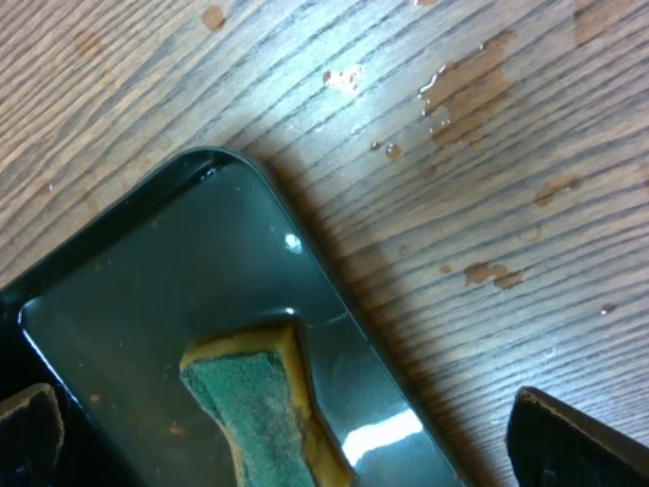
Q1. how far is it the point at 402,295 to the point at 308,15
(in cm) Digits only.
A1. 12.6

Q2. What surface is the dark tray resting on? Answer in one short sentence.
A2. It is resting on a wood-grain surface with some liquid spilled on it.

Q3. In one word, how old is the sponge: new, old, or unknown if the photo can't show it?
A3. Unknown

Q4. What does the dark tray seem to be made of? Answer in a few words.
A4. Probably shiny plastic

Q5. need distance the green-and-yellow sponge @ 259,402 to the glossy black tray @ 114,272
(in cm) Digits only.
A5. 9.7

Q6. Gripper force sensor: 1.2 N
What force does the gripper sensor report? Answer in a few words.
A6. 1.2 N

